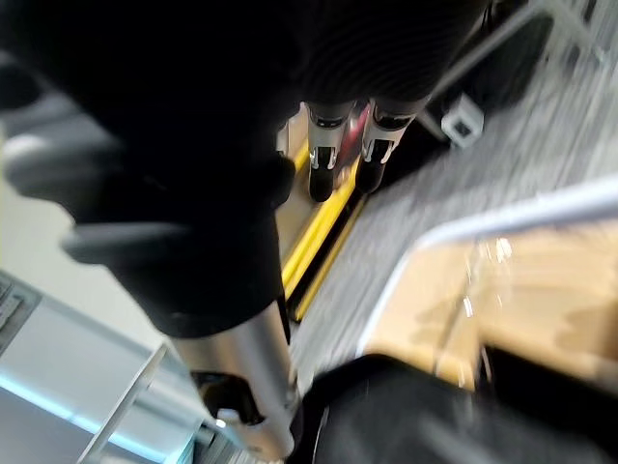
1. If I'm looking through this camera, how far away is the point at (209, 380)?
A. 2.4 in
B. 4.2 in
B.
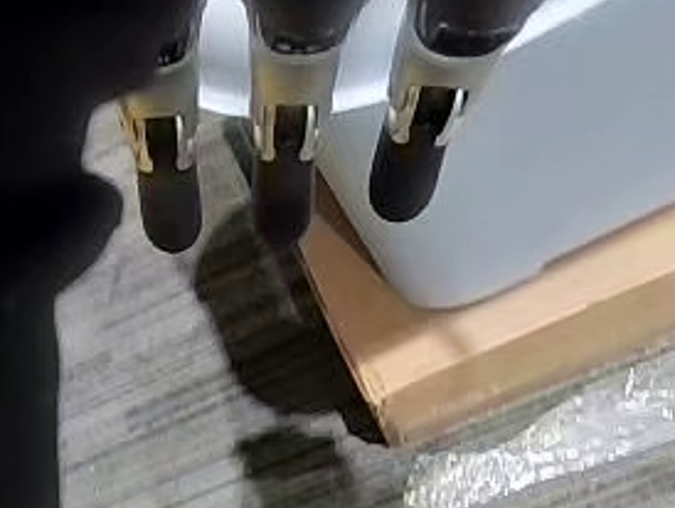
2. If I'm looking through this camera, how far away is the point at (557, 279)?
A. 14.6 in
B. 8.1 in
A.
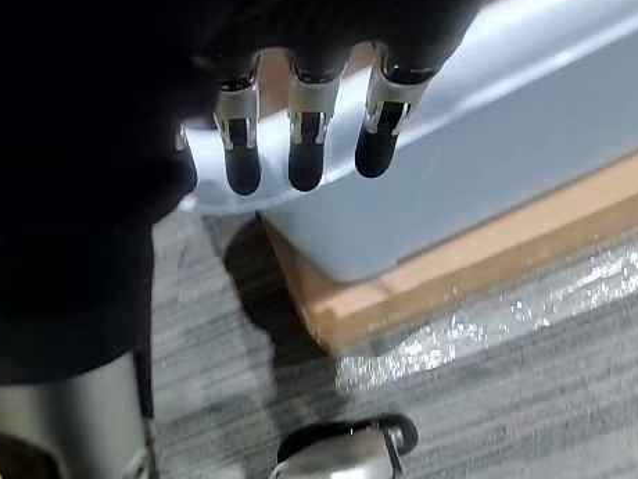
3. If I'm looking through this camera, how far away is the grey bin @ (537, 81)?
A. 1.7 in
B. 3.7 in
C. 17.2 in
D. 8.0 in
D.
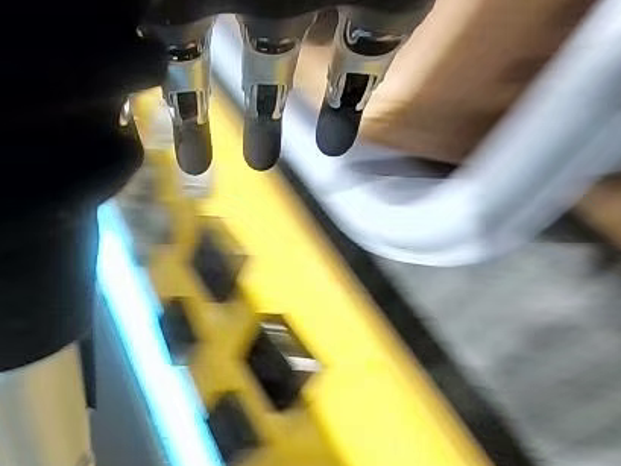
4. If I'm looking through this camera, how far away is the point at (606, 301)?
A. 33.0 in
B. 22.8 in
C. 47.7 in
B.
